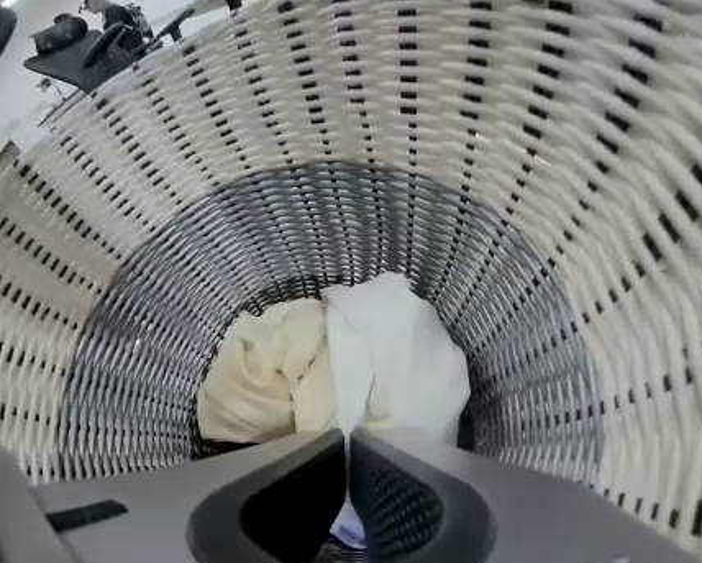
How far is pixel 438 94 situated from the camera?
12.8 cm

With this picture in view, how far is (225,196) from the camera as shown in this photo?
0.24 meters

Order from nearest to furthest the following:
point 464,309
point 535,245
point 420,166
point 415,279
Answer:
point 535,245
point 420,166
point 464,309
point 415,279

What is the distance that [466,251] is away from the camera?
0.617ft

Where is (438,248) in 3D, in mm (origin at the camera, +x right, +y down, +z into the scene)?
(75, -29, 210)

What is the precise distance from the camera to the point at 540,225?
12.1cm

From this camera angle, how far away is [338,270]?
0.31 meters

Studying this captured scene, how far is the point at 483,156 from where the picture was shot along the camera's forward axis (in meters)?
0.14

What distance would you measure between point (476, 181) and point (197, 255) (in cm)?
26.9

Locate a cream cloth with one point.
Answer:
[258,376]

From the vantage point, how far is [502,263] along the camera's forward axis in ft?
0.52

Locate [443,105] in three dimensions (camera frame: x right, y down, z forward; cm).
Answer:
(5.5, -10.7, 13.2)

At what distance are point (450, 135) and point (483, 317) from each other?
14.0cm

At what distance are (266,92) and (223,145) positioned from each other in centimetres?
6.4

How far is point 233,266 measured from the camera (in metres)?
0.29

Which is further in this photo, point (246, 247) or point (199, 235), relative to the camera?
point (246, 247)

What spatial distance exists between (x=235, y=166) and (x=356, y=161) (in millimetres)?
116

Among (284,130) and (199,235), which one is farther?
(199,235)
